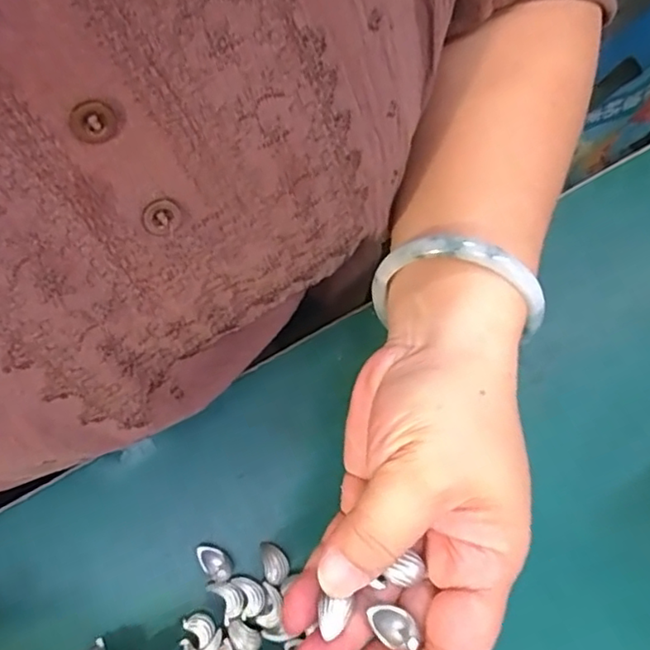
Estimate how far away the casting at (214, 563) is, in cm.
29.0
